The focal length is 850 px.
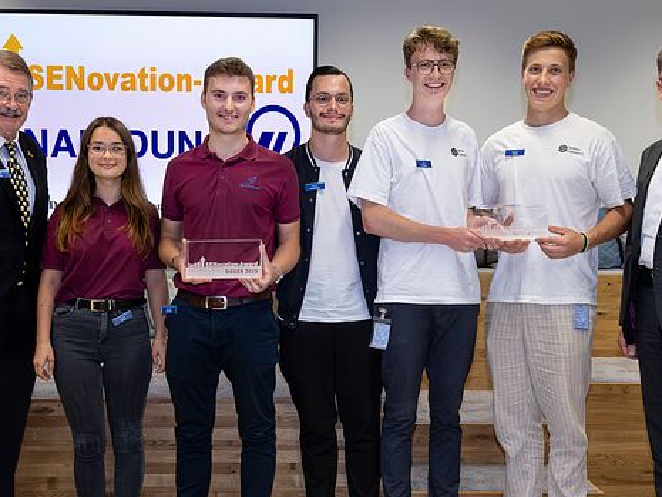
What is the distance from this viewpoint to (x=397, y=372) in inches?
111

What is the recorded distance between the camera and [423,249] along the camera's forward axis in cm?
283

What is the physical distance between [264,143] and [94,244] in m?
3.38

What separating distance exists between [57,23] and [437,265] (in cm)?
420

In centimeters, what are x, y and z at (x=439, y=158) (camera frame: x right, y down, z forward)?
(36, -30, 286)

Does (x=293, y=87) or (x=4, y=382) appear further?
(x=293, y=87)

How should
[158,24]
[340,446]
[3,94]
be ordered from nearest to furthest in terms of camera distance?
1. [3,94]
2. [340,446]
3. [158,24]

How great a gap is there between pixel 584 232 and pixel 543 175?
0.23 metres

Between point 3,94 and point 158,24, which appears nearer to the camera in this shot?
point 3,94

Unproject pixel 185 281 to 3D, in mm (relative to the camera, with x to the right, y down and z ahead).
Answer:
(-457, 103, 2674)

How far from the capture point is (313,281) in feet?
9.39

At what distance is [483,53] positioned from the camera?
633 centimetres

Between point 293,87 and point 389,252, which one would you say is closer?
point 389,252

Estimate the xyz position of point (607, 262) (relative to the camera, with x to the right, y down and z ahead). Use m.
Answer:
(1.74, 0.09, 5.35)

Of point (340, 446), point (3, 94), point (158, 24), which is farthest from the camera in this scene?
point (158, 24)

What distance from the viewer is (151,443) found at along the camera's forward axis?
11.3ft

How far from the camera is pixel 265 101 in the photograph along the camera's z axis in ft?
19.7

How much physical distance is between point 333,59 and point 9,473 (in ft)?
13.7

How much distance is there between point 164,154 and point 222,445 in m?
3.02

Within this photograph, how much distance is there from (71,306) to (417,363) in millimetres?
1151

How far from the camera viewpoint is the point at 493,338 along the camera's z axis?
9.77ft

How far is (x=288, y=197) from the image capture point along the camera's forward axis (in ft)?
9.21

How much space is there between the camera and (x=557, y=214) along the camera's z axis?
9.32ft
